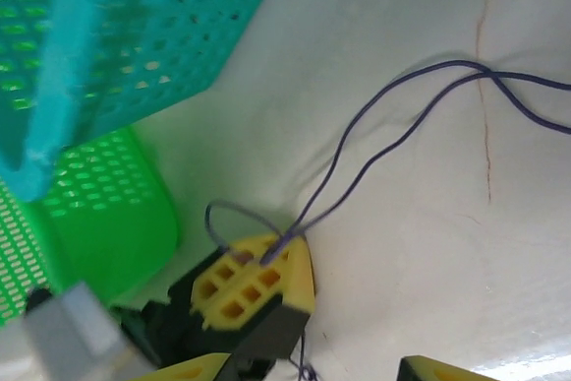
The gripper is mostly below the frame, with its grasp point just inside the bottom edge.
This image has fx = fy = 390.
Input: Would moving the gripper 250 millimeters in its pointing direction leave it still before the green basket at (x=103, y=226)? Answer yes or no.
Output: no
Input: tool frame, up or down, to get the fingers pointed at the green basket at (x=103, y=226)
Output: down
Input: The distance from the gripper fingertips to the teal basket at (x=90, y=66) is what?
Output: 10.2 centimeters
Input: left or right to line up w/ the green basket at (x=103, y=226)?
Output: left
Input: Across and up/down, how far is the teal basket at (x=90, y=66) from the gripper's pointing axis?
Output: 6.3 centimeters to the left; 6.6 centimeters up
